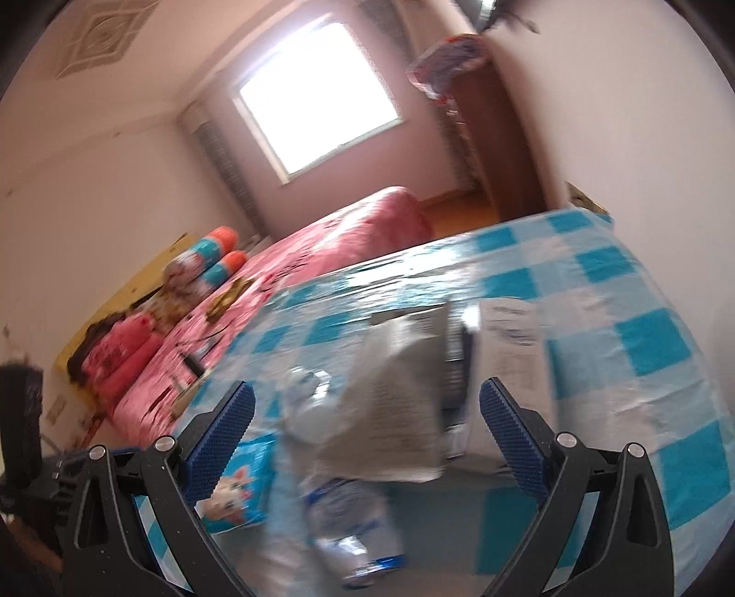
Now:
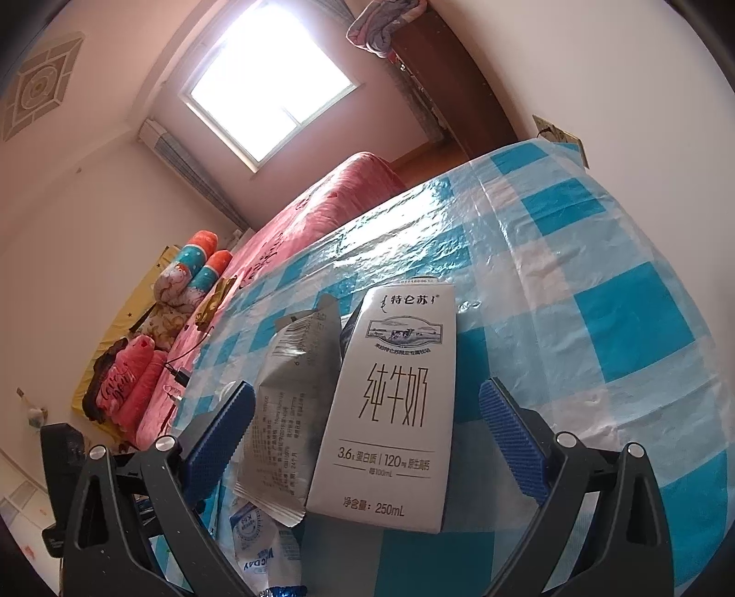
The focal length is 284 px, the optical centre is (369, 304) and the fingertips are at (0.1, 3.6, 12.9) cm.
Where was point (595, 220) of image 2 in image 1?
[628, 277]
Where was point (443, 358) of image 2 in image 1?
[539, 351]
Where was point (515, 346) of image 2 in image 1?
[577, 352]
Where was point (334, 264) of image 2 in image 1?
[403, 281]
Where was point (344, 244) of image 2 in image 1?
[411, 266]
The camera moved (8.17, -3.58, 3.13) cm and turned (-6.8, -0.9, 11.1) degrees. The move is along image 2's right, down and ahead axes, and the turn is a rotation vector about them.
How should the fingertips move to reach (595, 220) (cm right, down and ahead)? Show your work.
In image 1: (628, 277)
Lens distortion: too large to triangulate
Depth by eye: about 14.1 cm
Right of the camera: about 15.4 cm
Down from the camera: about -5.7 cm
From the fingertips = (right, down, depth) - fingertips = (15.4, -5.7, 14.1) - (0.1, 3.6, 12.9) = (15.3, -9.3, 1.2) cm
Between the fingers? no
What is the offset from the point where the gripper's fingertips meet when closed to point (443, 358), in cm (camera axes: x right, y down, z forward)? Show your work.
In image 1: (539, 351)
Lens distortion: too large to triangulate
Depth by eye: about 12.9 cm
Right of the camera: about 3.5 cm
Down from the camera: about 2.6 cm
From the fingertips = (right, down, depth) - fingertips = (3.5, 2.6, 12.9) - (0.1, 3.6, 12.9) = (3.4, -1.0, 0.0) cm
Between the fingers? maybe
